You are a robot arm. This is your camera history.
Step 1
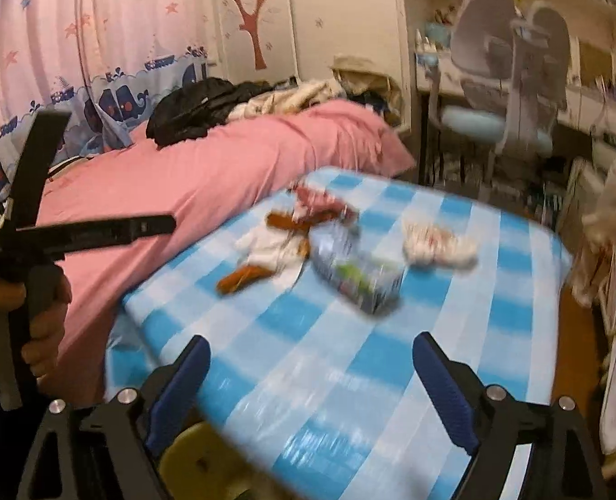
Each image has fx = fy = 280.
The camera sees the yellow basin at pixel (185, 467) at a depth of 0.32 meters.
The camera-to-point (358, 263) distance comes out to 0.29 meters.
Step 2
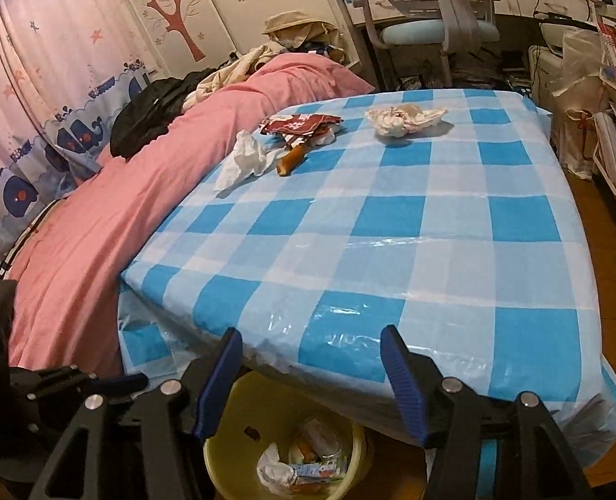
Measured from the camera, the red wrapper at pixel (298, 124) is 0.41 meters away.
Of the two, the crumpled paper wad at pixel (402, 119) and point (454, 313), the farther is the crumpled paper wad at pixel (402, 119).
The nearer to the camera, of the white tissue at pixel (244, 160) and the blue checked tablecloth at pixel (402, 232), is the blue checked tablecloth.
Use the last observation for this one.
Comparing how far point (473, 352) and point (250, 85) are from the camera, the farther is point (250, 85).
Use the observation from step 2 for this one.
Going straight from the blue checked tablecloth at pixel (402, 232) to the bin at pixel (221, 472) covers 0.38 meters.
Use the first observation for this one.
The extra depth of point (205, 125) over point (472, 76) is 0.43 meters.
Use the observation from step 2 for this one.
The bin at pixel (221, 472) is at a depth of 0.28 meters.
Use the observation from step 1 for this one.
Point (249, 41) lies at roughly 1.40 meters from the camera.
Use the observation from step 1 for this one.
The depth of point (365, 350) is 0.24 meters.
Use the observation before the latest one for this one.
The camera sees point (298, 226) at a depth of 0.37 meters.
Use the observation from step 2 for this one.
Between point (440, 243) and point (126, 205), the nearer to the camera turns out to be point (440, 243).
